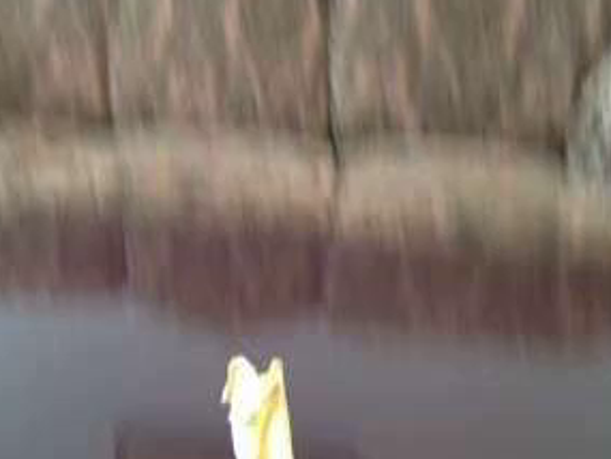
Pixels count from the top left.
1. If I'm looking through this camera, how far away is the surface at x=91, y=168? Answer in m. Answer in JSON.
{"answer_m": 1.21}
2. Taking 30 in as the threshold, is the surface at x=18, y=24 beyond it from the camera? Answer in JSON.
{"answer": true}
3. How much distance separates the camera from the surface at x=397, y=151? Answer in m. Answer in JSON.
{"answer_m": 1.54}
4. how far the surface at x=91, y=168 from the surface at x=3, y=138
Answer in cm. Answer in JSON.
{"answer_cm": 38}
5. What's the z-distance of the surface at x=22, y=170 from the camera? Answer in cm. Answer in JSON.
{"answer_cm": 126}
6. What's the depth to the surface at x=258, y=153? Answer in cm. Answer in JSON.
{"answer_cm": 145}
